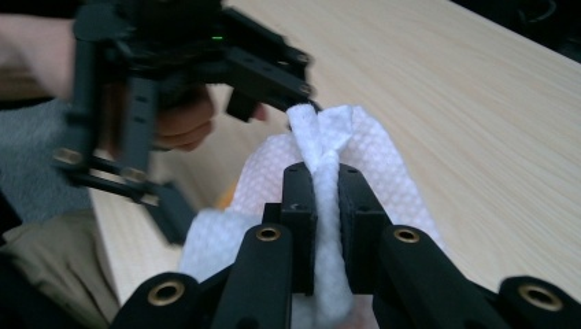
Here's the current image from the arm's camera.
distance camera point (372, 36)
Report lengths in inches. Roughly 17.0 in from the viewpoint.
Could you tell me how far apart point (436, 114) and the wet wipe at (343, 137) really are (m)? Around 0.242 m.
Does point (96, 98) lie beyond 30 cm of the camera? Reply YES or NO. NO
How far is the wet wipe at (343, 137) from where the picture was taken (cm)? I'd estimate 13.3 cm.
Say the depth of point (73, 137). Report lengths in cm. Approximately 11.3 cm.
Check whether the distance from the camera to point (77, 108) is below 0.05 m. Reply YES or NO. NO
